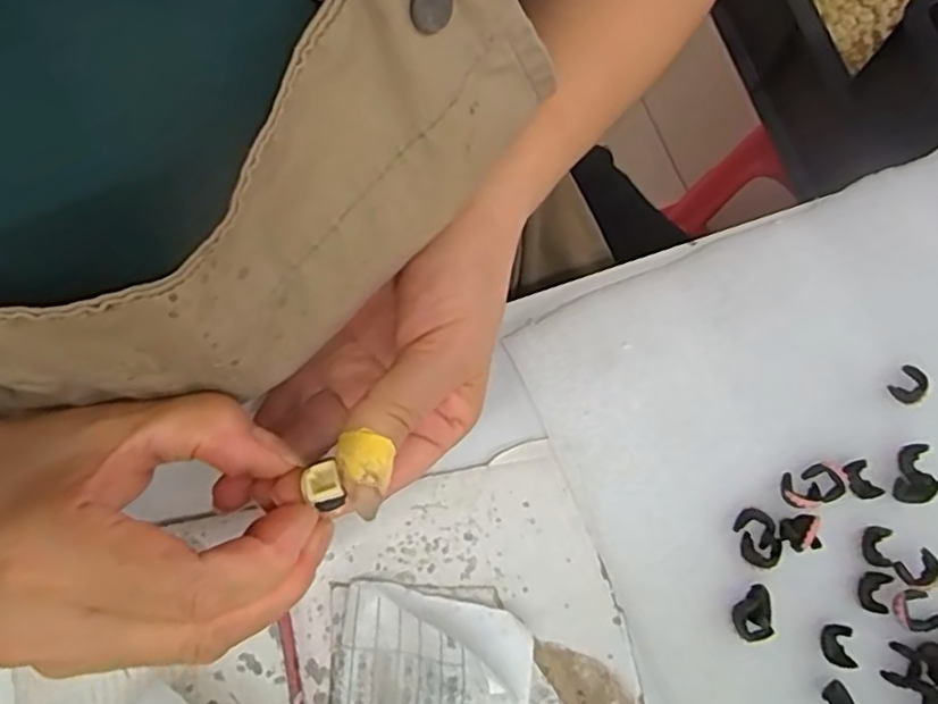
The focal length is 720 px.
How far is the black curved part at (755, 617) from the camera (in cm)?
28.2
